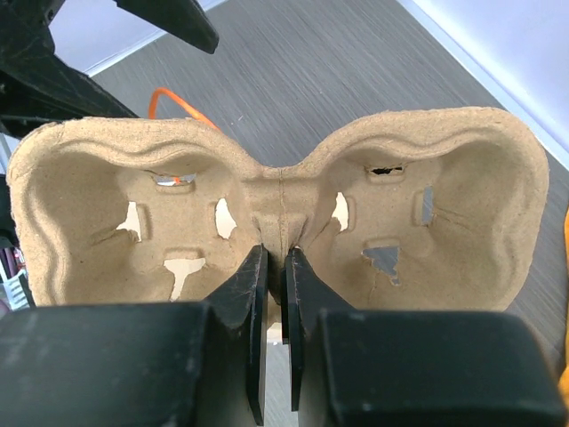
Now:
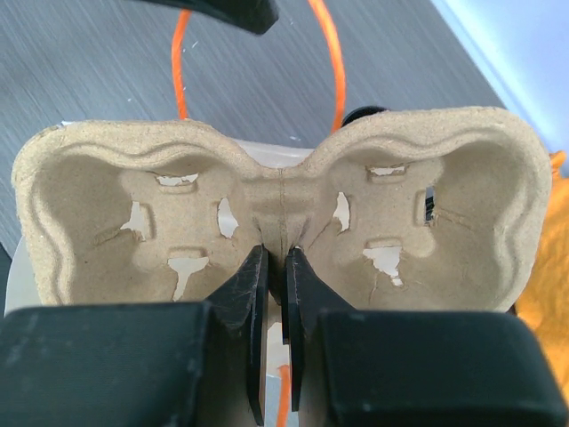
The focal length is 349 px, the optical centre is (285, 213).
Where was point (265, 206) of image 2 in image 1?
moved
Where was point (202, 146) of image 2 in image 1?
moved
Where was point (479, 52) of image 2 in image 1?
[508, 97]
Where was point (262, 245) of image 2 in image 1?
moved
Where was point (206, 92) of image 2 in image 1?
hidden
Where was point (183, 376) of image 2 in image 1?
on the gripper
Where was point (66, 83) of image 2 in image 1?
hidden
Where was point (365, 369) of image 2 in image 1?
on the gripper
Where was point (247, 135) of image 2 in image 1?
hidden
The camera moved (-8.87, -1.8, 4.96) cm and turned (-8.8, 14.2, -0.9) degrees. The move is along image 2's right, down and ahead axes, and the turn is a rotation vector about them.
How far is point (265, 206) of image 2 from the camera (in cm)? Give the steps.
Match in image 1: it moved, so can't triangulate
Depth by eye ≈ 13.3 cm
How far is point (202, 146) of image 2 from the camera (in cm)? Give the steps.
Match in image 1: it moved, so can't triangulate
Depth by eye ≈ 12.5 cm
